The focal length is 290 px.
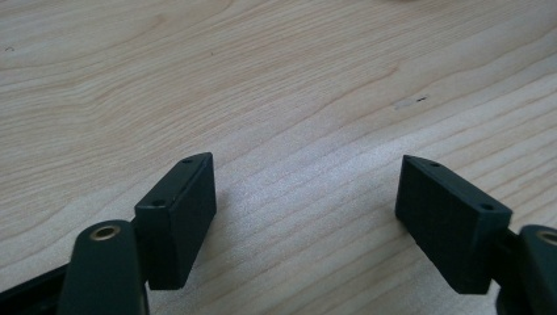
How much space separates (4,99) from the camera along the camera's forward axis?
5.18 inches

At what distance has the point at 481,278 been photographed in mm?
62

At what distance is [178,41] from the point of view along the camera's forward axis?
0.497 feet

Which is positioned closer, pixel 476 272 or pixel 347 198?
pixel 476 272

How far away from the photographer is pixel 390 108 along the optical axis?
0.13 m

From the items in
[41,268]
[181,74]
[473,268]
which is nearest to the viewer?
[473,268]

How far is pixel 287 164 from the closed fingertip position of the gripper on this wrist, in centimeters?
0.8

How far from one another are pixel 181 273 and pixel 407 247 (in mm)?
76

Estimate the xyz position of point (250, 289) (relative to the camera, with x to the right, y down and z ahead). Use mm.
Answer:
(-9, 43, 94)

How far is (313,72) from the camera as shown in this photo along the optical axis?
0.14 meters

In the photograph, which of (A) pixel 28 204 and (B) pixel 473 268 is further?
(A) pixel 28 204

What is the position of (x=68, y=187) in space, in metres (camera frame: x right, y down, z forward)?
(-0.082, 0.011, 0.111)

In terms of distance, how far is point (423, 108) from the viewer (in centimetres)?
13.0

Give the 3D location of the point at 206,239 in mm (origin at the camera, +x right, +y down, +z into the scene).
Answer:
(-26, 29, 102)

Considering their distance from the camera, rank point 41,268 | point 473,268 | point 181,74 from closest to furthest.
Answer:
point 473,268 < point 41,268 < point 181,74

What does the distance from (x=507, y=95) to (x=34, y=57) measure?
0.770 ft

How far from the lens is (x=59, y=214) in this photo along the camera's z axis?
0.11 metres

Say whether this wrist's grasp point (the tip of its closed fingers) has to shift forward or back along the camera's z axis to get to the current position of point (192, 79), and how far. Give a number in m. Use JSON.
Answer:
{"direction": "forward", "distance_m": 0.025}

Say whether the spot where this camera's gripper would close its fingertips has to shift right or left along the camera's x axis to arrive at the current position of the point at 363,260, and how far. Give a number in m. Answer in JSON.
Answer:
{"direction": "right", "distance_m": 0.020}

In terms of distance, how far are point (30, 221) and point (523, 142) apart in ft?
0.66

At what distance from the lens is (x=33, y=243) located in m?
0.10

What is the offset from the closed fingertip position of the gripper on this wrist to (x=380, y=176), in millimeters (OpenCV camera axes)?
(31, 0, 0)

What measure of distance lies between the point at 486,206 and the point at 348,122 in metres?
0.07

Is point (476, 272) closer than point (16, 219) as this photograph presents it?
Yes

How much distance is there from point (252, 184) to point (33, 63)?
131mm

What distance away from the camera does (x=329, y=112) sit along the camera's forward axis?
129 mm

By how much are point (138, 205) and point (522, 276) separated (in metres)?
0.08
